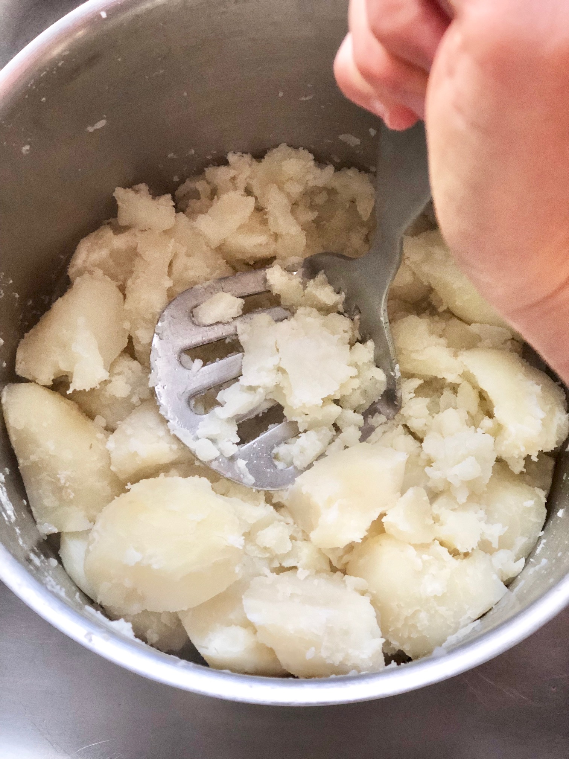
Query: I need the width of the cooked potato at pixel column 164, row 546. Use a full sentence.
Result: To fit around the cooked potato at pixel column 164, row 546, the fingers should spread 5.0cm.
